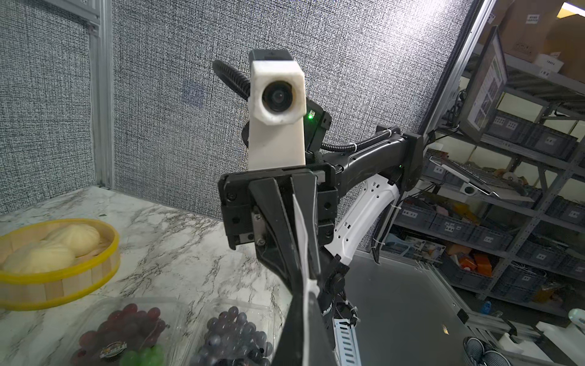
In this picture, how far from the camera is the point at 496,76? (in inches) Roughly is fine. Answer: 22 inches
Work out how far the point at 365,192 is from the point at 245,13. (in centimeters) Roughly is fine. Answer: 56 centimeters
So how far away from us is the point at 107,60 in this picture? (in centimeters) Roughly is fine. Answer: 59 centimeters
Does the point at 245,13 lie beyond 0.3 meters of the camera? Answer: yes
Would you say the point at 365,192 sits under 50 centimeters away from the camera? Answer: yes
